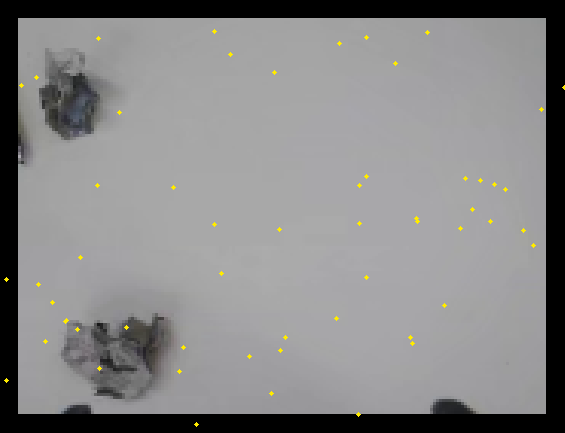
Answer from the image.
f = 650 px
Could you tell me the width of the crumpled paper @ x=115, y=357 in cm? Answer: The estimated width of the crumpled paper @ x=115, y=357 is 4.4 cm.
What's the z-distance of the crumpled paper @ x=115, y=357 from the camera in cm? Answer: The range from the camera to the crumpled paper @ x=115, y=357 is 31.7 cm.
